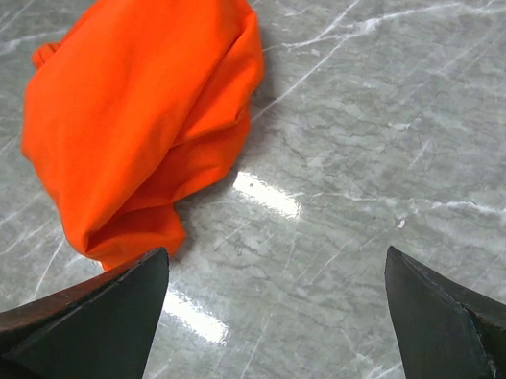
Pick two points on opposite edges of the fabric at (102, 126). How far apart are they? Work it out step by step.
Physical size ≈ 19.0 cm
Edge pixels: (23, 126), (249, 126)
Apparent size = 249 - 23 = 226 px
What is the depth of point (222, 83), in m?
0.296
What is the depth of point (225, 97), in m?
0.296
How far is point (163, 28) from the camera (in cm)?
29.5
